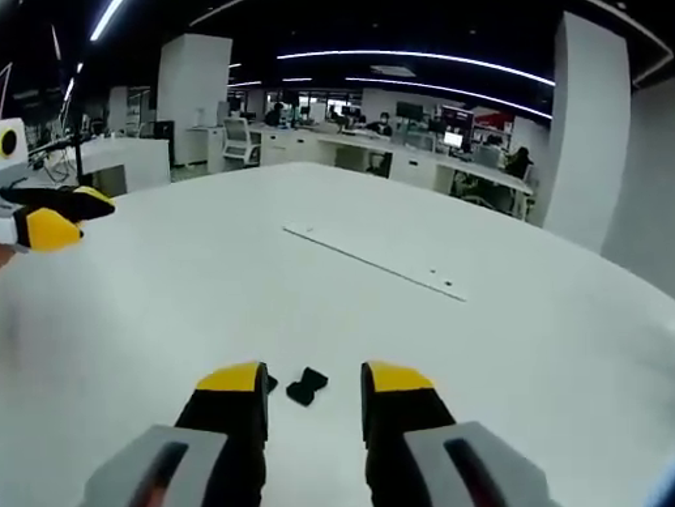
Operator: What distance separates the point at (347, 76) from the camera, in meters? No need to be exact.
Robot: Approx. 4.8 m
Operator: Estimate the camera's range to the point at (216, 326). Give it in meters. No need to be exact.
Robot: Approx. 0.2 m
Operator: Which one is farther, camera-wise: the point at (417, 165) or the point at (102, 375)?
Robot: The point at (417, 165)
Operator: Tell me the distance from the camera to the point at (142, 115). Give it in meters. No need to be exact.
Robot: Approx. 4.0 m
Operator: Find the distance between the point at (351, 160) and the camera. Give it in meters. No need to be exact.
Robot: Approx. 2.9 m
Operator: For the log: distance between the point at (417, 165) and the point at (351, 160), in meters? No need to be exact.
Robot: Approx. 1.0 m
